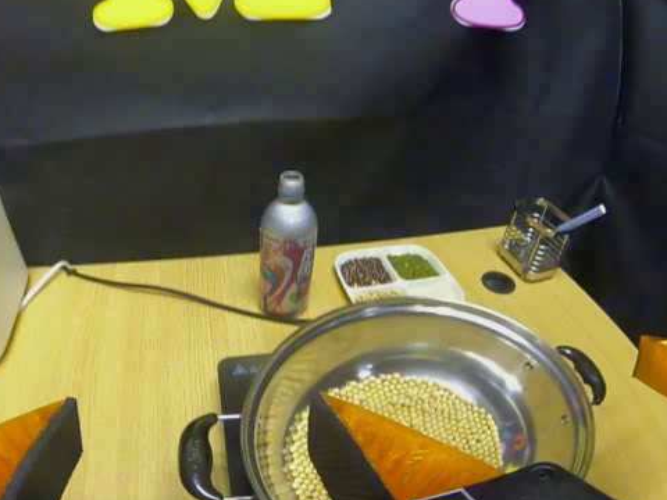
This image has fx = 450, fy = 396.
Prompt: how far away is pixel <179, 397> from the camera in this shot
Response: 42.5 cm

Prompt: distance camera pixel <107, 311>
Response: 51.2 cm

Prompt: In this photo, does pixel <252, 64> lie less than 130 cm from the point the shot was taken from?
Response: Yes

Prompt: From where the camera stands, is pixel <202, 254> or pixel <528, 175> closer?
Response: Pixel <202, 254>

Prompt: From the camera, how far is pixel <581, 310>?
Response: 59.0 cm

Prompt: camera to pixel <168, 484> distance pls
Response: 33.8 cm

